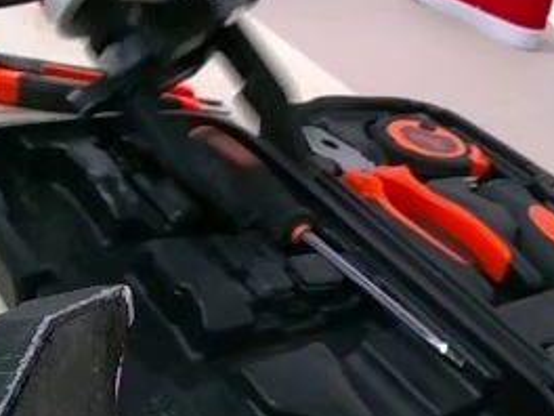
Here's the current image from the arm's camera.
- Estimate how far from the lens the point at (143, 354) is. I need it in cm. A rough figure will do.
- Roughly 28 centimeters
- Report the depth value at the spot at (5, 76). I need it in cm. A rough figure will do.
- Roughly 43 centimeters
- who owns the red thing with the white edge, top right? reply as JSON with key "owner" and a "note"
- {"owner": null, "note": "can't tell from the photo"}
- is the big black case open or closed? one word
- Open
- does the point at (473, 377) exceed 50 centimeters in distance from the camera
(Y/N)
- N
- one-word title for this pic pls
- Toolkit
